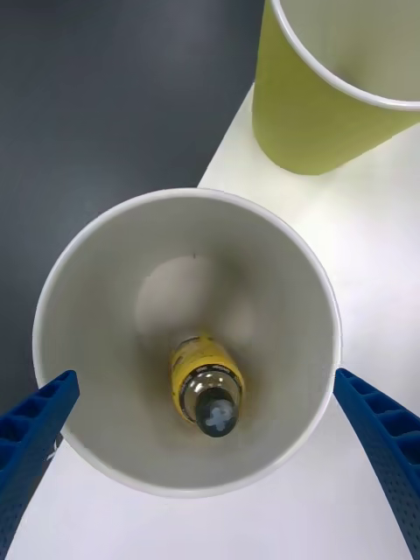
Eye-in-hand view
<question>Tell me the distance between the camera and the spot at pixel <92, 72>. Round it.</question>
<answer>About 46 cm.</answer>
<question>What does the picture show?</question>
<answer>A small yellow-labeled bottle with a dark cap lies inside a white-rimmed cup held between two blue gripper fingers, with a yellow-green cup nearby.</answer>
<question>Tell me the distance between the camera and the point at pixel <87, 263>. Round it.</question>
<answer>About 26 cm.</answer>
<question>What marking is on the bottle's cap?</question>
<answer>The dark cap has a light gray cross-shaped mark on top.</answer>
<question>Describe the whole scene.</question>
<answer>The camera looks down into a round cup with a small yellow-labeled bottle inside, and a blue gripper finger is on each side. A yellow-green cup with a white rim stands at the top right. The background is split between a white surface and a dark gray area.</answer>
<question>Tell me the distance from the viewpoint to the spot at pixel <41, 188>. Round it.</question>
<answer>About 46 cm.</answer>
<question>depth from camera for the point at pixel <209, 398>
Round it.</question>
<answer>About 26 cm.</answer>
